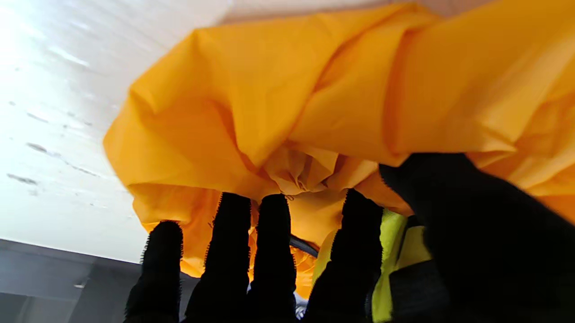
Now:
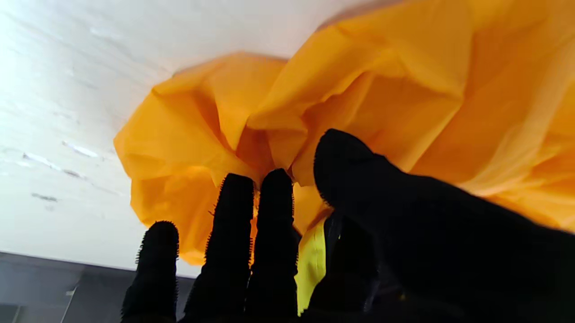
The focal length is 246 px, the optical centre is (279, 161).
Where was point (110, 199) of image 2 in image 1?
[93, 183]
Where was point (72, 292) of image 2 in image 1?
[82, 285]
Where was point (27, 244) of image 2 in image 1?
[29, 233]
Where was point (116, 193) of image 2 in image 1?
[96, 174]
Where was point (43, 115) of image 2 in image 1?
out of view
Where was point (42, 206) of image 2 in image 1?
[25, 190]
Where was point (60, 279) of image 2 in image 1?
[70, 271]
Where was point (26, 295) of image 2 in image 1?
[35, 287]
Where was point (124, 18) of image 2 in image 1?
out of view
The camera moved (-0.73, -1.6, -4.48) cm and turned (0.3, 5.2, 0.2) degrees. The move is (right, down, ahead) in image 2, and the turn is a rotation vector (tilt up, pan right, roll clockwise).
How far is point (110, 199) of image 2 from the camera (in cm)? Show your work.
Match in image 1: (93, 183)
Lens distortion: small
With the camera's turn undone = (93, 183) rotated by (-0.3, -5.2, -0.2) degrees = (55, 187)
Parallax in x = 55 - 110 = -55 px
Pixels from centre = 55 - 279 = -224 px
Depth = (focal length · move right - pixels from centre · move ahead) / parallax = (246 · (-0.73) - (-224) · (-4.48)) / (-55) = (-179.58 - 1003.52) / (-55) = -1183.1 / (-55) = 21.5 cm
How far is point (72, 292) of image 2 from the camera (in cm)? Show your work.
Match in image 1: (82, 285)
Lens distortion: small
With the camera's turn undone = (82, 285) rotated by (-0.3, -5.2, -0.2) degrees = (42, 298)
Parallax in x = 42 - 72 = -30 px
Pixels from centre = 42 - 279 = -237 px
Depth = (focal length · move right - pixels from centre · move ahead) / parallax = (246 · (-0.73) - (-237) · (-4.48)) / (-30) = (-179.58 - 1061.76) / (-30) = -1241.34 / (-30) = 41.4 cm
